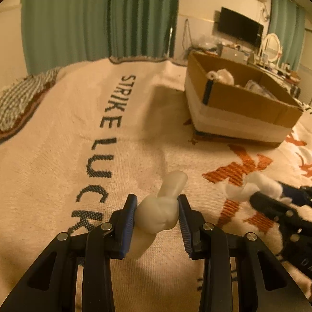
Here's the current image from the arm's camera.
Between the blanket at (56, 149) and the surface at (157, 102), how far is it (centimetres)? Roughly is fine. Somewhere around 21 cm.
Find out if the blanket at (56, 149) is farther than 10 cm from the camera Yes.
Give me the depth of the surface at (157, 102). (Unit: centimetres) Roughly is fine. Looks like 30 cm.
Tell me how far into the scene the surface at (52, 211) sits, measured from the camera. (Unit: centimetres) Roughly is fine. Its depth is about 14 cm.
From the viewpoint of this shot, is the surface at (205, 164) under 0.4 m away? Yes.
